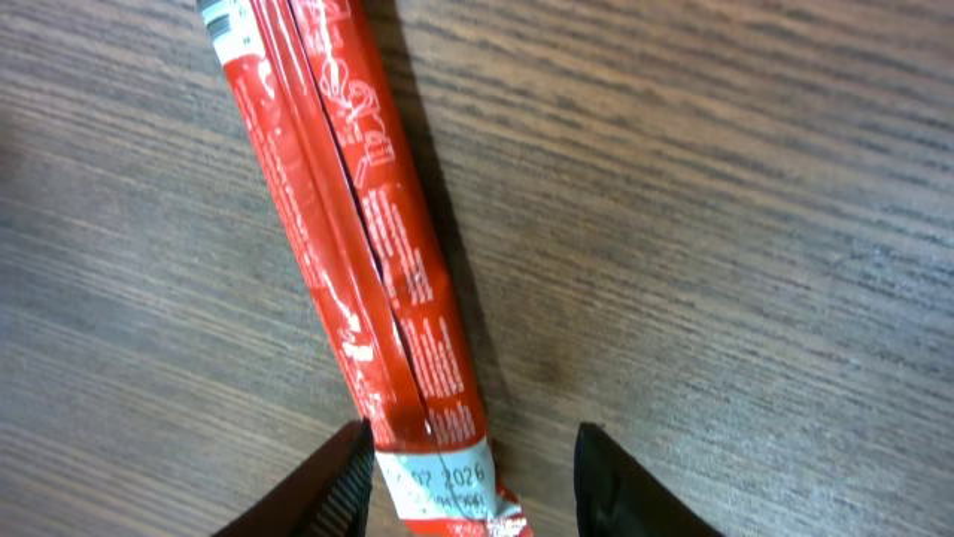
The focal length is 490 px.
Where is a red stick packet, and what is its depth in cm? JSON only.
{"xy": [295, 51], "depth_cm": 7.9}
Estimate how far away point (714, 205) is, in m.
0.084
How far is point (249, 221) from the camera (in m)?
0.105
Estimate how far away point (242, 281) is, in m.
0.111
